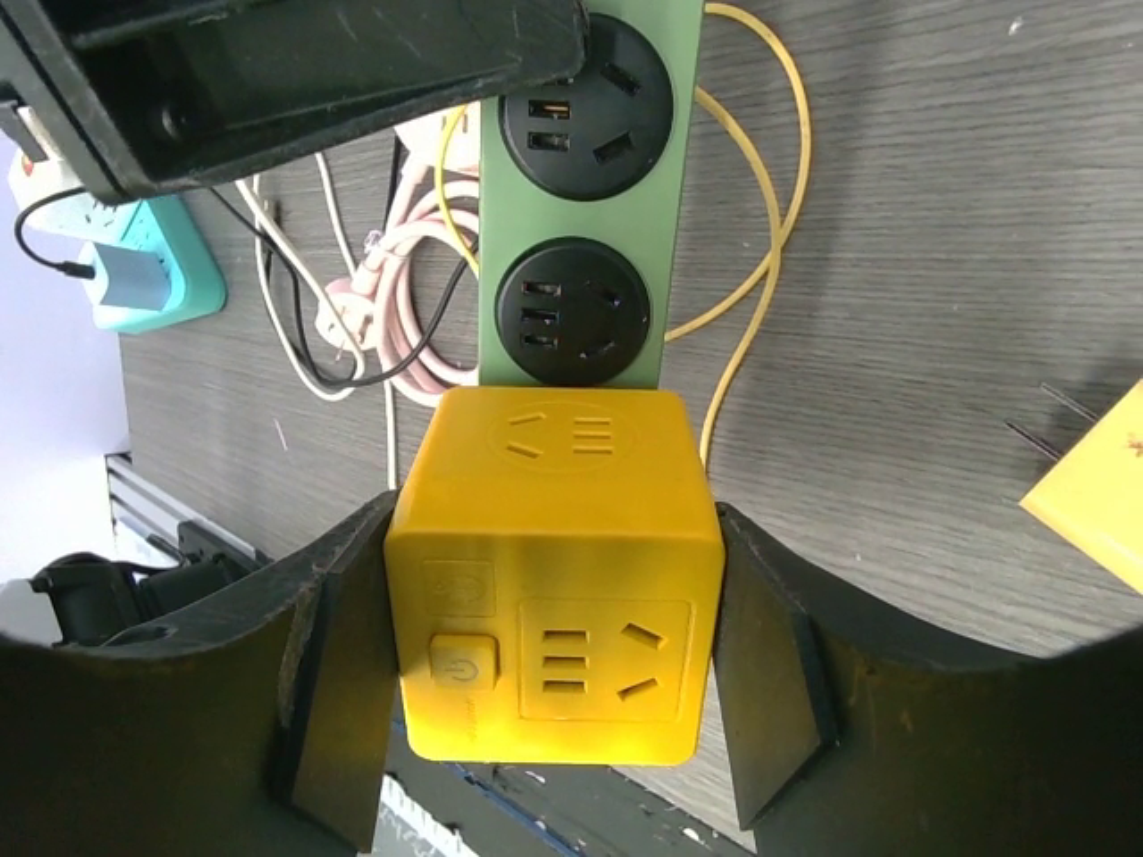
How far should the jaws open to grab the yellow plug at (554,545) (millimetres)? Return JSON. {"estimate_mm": 57}
